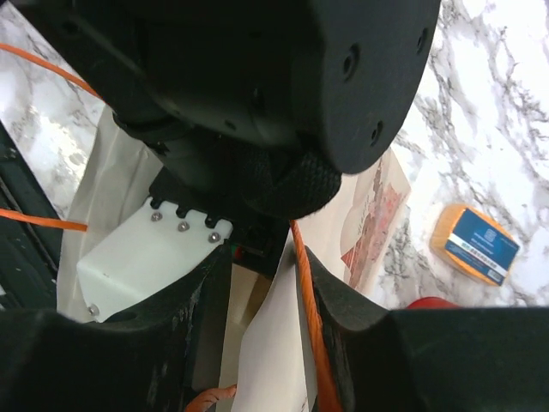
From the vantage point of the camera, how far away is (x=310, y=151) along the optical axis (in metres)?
0.08

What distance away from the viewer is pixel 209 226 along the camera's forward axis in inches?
6.72

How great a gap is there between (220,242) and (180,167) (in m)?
0.04

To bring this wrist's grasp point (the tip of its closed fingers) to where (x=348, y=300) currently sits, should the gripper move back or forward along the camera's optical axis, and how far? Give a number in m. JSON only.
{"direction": "back", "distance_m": 0.065}

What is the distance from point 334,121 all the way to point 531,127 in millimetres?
554

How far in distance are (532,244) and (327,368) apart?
0.56 metres

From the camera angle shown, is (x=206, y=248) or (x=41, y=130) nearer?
(x=206, y=248)

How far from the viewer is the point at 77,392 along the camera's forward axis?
4.2 cm

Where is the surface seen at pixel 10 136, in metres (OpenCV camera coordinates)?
(-0.281, -0.076, 0.351)

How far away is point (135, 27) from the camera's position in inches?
3.22

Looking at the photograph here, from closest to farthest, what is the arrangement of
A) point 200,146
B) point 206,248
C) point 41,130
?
point 200,146 → point 206,248 → point 41,130

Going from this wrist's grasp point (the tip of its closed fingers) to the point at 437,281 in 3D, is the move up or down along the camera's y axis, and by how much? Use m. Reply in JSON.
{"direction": "down", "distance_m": 0.080}

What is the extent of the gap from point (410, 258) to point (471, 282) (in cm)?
10.3

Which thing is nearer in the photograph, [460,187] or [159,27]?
[159,27]

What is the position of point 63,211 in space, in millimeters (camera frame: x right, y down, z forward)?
(-231, 4, 361)

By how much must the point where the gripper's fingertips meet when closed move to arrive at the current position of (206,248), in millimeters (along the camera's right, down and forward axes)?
(-28, 0, 15)

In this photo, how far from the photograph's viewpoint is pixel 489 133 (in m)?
0.47

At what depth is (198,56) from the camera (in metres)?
0.07

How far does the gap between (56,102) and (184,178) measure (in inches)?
11.46

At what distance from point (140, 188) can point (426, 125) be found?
15.02 inches

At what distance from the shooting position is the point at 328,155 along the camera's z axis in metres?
0.07

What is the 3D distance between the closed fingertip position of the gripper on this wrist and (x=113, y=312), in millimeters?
78

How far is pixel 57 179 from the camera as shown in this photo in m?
0.36

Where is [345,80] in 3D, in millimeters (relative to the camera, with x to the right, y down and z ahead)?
(13, -25, 66)

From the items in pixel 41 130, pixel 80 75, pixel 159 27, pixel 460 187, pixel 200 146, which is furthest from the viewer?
pixel 460 187

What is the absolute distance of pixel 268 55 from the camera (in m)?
0.06
